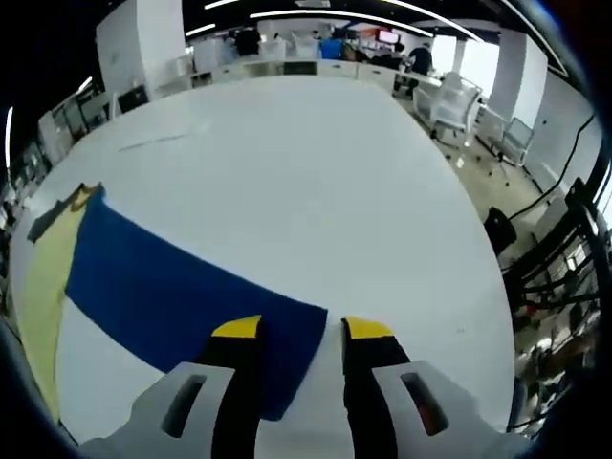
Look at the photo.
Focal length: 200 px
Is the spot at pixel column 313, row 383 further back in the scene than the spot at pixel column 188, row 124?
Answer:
Nope.
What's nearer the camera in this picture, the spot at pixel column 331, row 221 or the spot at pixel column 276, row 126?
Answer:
The spot at pixel column 331, row 221.
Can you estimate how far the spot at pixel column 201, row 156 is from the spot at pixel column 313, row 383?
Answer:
31.1 cm.
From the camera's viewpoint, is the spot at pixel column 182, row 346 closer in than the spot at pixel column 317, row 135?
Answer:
Yep.
